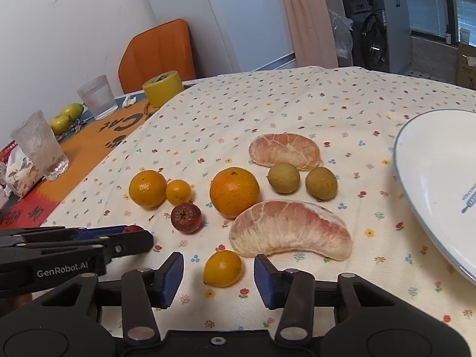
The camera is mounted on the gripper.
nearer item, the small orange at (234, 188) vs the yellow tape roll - The small orange.
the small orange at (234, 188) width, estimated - 0.040 m.
